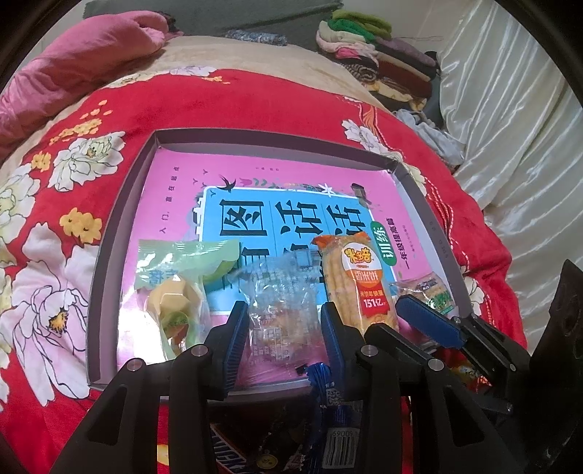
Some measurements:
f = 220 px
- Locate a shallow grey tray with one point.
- (110, 236)
